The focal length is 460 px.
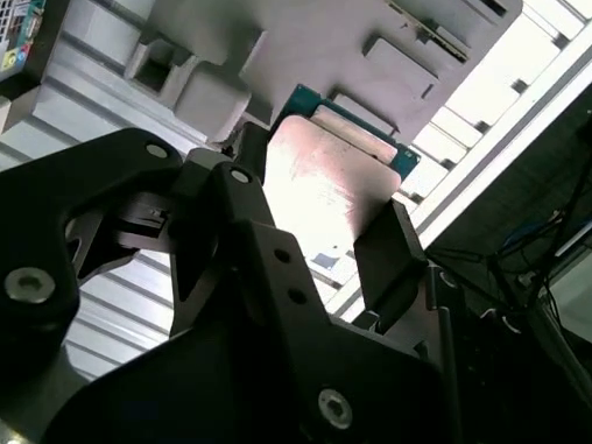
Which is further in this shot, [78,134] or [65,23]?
[78,134]

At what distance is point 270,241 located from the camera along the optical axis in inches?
3.48

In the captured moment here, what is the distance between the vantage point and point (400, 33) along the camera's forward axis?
32.5 centimetres

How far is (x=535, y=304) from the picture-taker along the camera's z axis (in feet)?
3.70

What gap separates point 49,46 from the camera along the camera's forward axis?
32.4 cm

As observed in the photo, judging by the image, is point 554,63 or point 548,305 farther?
point 548,305

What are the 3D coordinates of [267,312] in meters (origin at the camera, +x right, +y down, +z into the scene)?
(-0.005, 0.014, 0.074)

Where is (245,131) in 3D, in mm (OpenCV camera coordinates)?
(-15, -28, 139)

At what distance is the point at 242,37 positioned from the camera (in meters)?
0.33

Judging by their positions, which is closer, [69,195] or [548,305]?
[69,195]

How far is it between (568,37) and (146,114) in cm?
32.2

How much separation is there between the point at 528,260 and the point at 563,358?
1.045 ft

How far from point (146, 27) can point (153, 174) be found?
276mm

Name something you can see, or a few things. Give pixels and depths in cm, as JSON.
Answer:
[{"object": "cpu", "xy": [330, 180], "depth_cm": 14.6}, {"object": "tray", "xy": [301, 16], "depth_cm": 32.1}]

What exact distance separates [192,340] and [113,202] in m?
0.04

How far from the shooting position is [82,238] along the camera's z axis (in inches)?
3.43

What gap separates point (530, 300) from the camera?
1112 mm

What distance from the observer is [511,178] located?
128.3 cm
